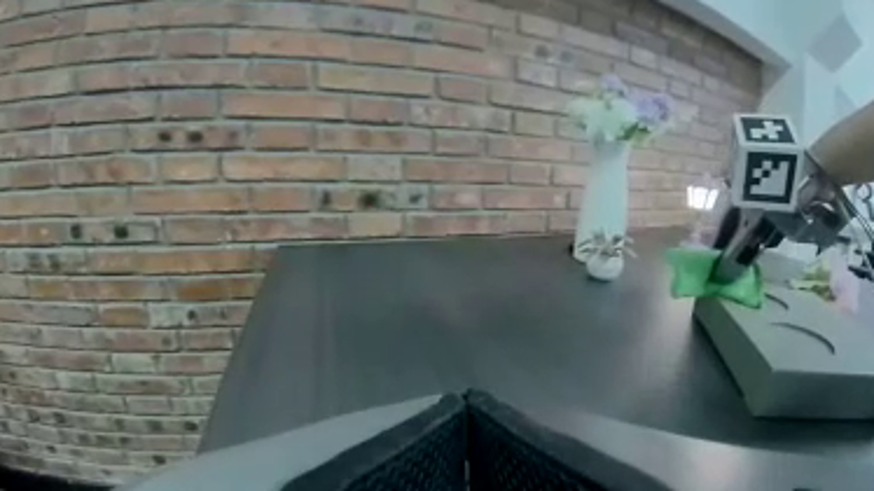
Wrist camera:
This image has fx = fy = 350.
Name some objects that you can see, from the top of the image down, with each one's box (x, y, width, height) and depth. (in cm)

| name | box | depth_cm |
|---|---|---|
| purple flower bouquet | [568, 75, 105, 70] | 56.3 |
| white vase | [573, 140, 58, 122] | 62.2 |
| white vase | [587, 255, 37, 28] | 54.7 |

